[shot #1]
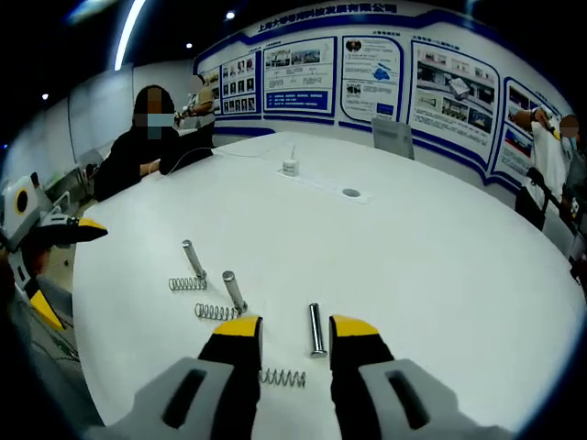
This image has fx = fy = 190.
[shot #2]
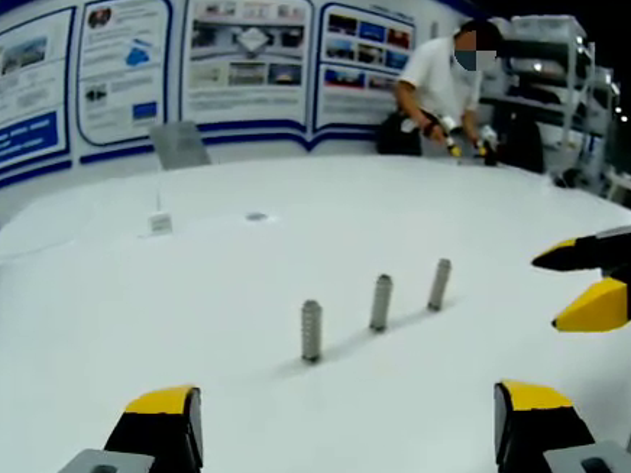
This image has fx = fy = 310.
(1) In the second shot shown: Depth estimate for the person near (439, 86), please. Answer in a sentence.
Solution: The person near (439, 86) sits 135.7 cm from the camera.
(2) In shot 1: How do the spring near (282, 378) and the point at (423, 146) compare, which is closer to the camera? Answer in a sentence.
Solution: Of the point at (423, 146) and the spring near (282, 378), the one nearer the lens is the spring near (282, 378).
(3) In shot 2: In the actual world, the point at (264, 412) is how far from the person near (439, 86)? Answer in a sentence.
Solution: The estimated distance from the person near (439, 86) to the point at (264, 412) is 162.1 cm.
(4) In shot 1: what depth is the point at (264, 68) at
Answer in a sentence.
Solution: The range from the camera to the point at (264, 68) is 206.9 cm.
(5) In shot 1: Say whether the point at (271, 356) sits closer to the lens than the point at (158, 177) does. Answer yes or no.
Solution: Yes
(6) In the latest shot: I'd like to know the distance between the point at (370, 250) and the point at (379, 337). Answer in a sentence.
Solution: The direct distance between the point at (370, 250) and the point at (379, 337) works out to 18.5 cm.
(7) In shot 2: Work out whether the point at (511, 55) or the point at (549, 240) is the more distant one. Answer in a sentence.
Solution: Of the two, the point at (511, 55) and the point at (549, 240), the farther is the point at (511, 55).
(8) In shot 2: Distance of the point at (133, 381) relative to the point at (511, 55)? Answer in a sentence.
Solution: Measured in 3D, the distance from the point at (511, 55) to the point at (133, 381) is 330.6 cm.
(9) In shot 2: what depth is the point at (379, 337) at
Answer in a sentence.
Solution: The estimated depth of the point at (379, 337) from the camera is 27.0 cm.
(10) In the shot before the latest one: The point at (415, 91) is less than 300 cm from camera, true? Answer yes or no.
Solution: Yes
